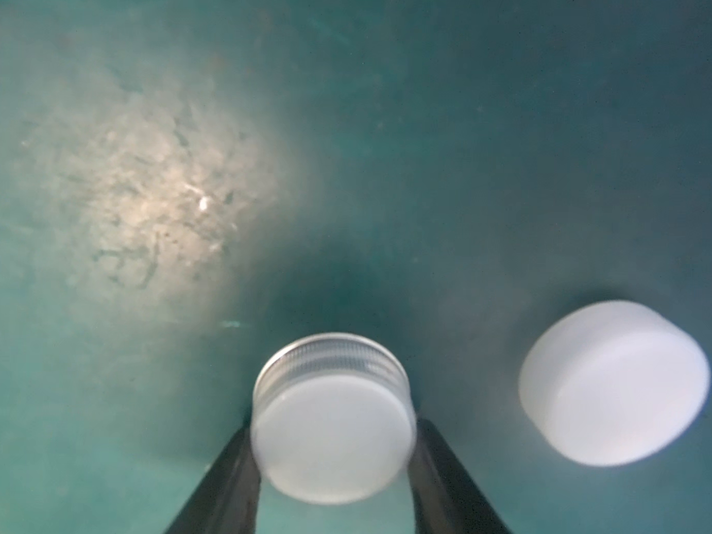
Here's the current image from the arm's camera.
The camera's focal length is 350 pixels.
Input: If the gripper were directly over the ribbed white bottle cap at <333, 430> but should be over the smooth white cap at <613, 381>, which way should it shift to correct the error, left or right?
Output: Right.
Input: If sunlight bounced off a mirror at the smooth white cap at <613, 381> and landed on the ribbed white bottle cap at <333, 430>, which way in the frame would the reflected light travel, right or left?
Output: Left.
